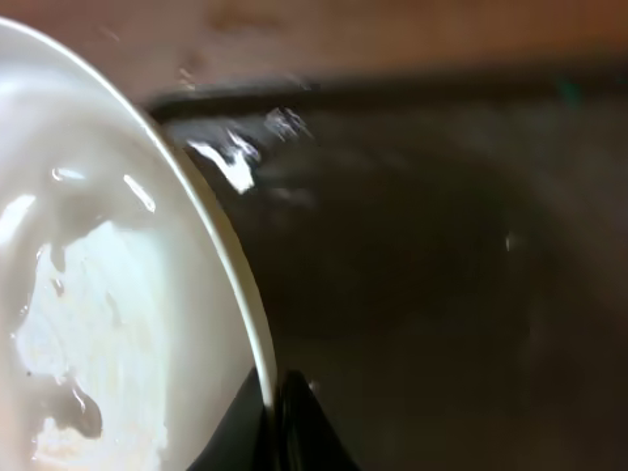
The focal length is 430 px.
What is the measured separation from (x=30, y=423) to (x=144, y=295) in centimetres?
6.0

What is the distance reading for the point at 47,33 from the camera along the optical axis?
265mm

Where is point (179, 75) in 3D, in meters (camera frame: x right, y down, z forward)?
(-0.074, -0.089, 0.228)

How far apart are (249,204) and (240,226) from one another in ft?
0.04

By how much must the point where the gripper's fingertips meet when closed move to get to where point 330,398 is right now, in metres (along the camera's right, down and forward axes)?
(0.016, 0.042, 0.106)

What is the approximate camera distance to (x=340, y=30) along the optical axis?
0.643ft

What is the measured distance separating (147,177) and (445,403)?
5.99 inches

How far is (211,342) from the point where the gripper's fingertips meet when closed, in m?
0.02

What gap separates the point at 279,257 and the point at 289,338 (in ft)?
0.13

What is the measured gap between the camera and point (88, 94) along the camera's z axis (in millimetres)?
97

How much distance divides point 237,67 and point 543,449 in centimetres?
21.7

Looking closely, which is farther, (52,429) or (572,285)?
(572,285)

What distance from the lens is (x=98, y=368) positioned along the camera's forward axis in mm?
108

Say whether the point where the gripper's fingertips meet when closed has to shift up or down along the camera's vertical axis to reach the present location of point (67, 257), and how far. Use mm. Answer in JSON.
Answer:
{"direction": "up", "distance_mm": 28}

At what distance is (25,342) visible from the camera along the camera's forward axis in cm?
11.8

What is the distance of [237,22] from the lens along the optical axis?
214 mm

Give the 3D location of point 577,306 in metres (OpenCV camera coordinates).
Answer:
(0.097, 0.026, 0.166)

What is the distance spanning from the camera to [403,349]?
0.19m

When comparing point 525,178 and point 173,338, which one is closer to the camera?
point 173,338

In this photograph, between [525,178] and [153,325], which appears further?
[525,178]

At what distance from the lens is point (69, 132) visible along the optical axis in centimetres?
10.4

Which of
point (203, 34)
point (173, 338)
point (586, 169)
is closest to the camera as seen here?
point (173, 338)

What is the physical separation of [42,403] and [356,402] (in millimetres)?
130

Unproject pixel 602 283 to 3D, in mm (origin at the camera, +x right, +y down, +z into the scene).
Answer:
(104, 17, 163)

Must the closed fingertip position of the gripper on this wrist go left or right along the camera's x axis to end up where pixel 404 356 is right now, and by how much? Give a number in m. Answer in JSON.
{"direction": "right", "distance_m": 0.048}

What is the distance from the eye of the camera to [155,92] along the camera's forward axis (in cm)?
23.5

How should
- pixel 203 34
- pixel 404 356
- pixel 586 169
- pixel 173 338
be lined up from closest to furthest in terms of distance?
pixel 173 338
pixel 586 169
pixel 404 356
pixel 203 34
